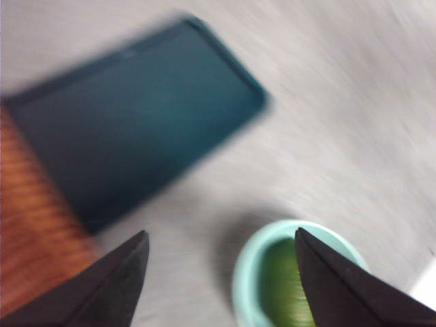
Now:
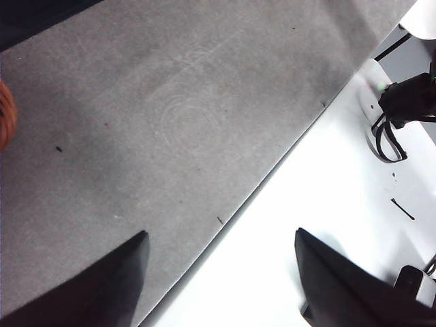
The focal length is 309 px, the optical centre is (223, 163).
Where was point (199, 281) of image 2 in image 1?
out of view
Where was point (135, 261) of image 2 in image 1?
on the gripper
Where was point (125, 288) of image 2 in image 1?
on the gripper
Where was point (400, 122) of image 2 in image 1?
out of view
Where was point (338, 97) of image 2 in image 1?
out of view
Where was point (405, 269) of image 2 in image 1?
out of view
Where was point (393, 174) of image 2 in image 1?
out of view
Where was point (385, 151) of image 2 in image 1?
out of view
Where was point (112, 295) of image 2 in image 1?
on the gripper
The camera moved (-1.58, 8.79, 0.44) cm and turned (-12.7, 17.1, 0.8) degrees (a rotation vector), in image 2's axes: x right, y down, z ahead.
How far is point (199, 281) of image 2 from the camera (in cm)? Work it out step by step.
Match in image 1: out of view, so can't triangulate
Depth ≈ 29.2 cm
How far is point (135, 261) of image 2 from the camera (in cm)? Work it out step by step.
Match in image 1: it moves with the camera, so can't triangulate
Depth ≈ 10.3 cm
